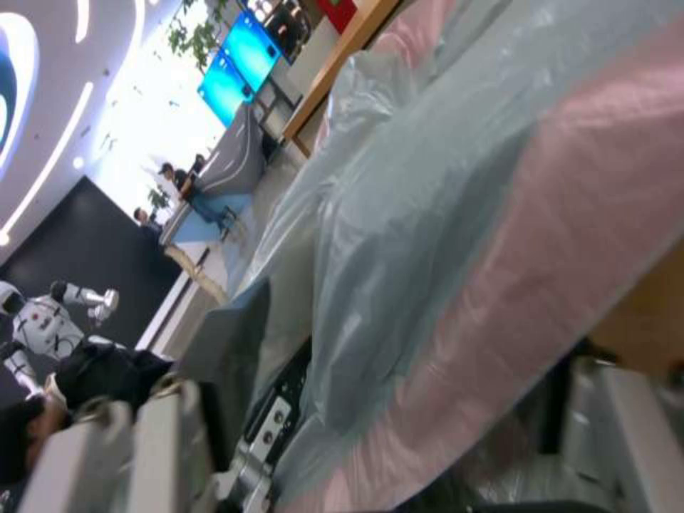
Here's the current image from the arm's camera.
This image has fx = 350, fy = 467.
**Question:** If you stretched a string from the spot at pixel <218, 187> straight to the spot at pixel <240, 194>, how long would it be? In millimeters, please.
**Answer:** ~303 mm.

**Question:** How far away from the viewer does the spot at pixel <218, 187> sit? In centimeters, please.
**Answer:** ~476.1 cm.

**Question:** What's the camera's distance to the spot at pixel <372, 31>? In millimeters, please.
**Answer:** ~370 mm.

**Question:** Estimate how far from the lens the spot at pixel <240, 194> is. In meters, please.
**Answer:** ~4.892 m.

